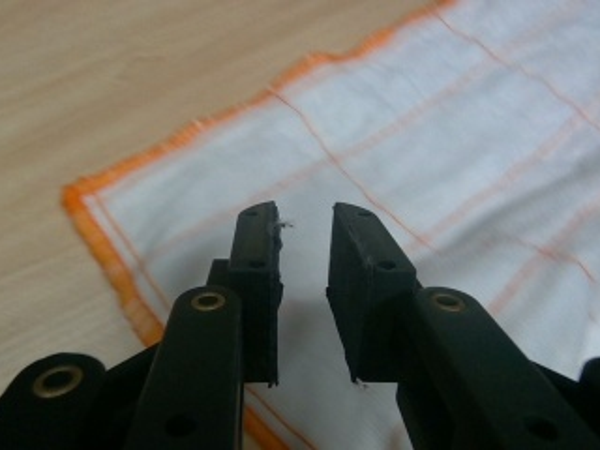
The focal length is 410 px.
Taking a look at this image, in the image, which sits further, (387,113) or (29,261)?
(387,113)

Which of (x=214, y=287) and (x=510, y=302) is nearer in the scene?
(x=214, y=287)

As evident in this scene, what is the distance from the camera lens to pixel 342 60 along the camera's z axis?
0.185m

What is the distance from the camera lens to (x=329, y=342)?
0.127 metres

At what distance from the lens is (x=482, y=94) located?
0.181m

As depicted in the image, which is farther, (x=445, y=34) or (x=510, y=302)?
(x=445, y=34)

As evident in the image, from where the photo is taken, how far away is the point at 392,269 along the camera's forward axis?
7.7 cm

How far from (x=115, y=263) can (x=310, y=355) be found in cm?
7.1

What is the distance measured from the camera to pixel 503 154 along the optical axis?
0.167 meters

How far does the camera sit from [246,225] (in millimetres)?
95

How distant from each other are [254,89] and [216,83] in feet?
0.054

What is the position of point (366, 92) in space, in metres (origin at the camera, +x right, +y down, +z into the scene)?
(0.028, -0.057, 0.177)

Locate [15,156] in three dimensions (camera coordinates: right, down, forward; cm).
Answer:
(-11.1, -2.7, 14.8)

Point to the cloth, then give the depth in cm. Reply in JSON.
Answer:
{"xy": [469, 141], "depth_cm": 16.9}

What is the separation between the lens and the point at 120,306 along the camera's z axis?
0.126 metres

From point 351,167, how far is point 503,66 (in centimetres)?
9.3

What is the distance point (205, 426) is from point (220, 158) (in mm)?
120

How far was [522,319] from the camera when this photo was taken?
136 millimetres
